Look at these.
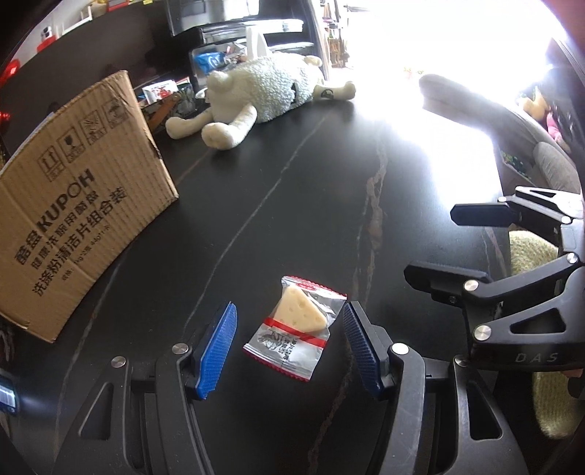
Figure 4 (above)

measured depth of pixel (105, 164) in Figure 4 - 0.127 meters
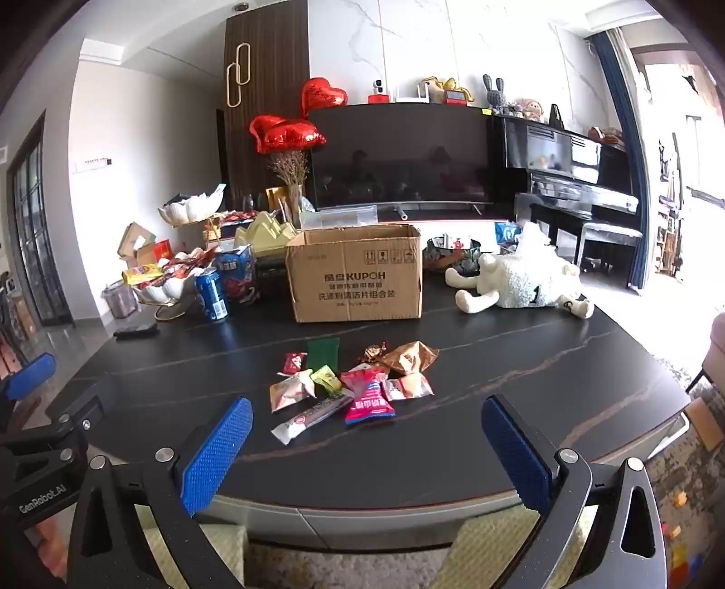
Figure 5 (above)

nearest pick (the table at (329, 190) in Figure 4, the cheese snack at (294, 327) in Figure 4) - The cheese snack
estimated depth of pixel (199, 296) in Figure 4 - 0.153 meters
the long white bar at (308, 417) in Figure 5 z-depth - 0.306 meters
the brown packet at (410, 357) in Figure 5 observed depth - 0.367 meters
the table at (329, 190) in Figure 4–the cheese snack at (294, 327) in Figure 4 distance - 0.134 meters
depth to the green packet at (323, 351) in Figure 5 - 0.432 meters
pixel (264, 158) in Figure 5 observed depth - 1.688 meters
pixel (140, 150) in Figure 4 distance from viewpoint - 0.150 meters
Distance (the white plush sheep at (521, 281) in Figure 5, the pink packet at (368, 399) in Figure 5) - 0.386 meters
